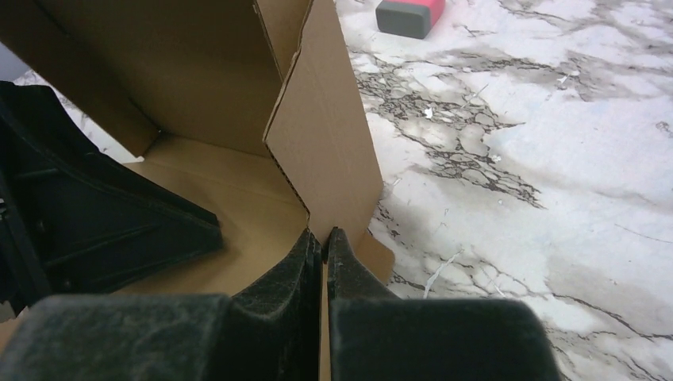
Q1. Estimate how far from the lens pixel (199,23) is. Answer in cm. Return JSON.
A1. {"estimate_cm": 15.1}

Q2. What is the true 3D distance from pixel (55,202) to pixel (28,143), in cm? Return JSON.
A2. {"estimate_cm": 2.7}

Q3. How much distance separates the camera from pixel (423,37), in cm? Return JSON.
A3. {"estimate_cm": 27.0}

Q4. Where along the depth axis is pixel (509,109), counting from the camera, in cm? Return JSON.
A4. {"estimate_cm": 21.7}

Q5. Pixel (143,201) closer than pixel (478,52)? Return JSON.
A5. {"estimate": true}

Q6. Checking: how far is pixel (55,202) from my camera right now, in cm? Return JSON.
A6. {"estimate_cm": 15.1}

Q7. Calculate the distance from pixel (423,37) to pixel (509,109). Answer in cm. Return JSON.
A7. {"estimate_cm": 9.6}

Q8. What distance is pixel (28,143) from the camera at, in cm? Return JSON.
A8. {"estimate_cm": 13.9}

